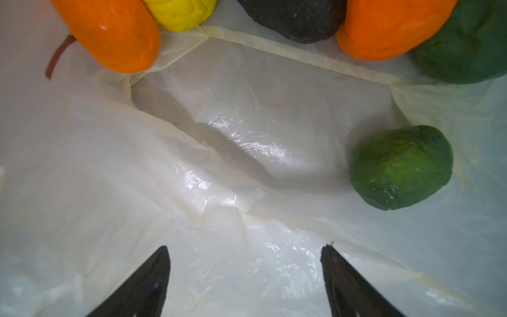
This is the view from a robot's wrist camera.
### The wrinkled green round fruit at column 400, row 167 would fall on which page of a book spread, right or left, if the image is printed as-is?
right

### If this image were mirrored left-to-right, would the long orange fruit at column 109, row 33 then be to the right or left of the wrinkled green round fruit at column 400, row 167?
right

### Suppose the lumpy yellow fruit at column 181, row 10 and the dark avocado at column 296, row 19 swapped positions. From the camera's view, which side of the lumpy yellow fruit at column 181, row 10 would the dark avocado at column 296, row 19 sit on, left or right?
left

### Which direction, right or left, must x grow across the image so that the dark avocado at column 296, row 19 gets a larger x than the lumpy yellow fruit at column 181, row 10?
right

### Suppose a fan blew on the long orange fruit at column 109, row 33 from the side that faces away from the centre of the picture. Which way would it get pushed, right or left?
right

